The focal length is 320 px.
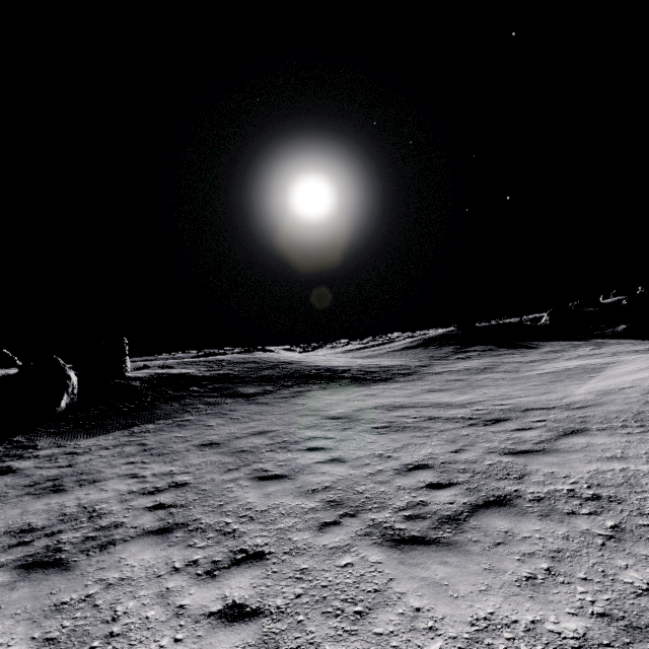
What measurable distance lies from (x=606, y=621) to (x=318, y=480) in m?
5.16

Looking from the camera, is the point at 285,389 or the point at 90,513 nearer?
the point at 90,513

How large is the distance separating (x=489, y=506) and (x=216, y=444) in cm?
862

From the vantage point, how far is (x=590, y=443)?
7.01 meters

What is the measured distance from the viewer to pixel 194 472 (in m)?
8.77

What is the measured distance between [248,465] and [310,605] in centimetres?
546

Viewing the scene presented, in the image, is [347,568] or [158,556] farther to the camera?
[158,556]

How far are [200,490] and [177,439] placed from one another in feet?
17.5

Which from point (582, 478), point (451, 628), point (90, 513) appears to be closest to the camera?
point (451, 628)

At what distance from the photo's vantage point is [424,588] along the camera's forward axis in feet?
12.1

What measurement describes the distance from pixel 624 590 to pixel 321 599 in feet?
10.3

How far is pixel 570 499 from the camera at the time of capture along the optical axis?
5.00 metres

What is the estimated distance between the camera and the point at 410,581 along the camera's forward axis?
3.84m

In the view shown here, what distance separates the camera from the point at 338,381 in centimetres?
2059

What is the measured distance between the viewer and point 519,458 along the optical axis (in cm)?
688

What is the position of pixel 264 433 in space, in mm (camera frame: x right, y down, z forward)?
(-2169, 3918, 11664)

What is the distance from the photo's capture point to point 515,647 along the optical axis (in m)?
2.85

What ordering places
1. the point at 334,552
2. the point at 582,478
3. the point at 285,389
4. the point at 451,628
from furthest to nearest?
1. the point at 285,389
2. the point at 582,478
3. the point at 334,552
4. the point at 451,628

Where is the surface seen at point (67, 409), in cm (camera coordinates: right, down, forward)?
(-1395, 459, 1761)

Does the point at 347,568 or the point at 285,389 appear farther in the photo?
the point at 285,389

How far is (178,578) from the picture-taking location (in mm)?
4484

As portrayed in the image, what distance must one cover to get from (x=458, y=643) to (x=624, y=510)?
3.33 m

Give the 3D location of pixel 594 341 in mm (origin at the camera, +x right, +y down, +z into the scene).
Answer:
(23735, 1470, 28500)
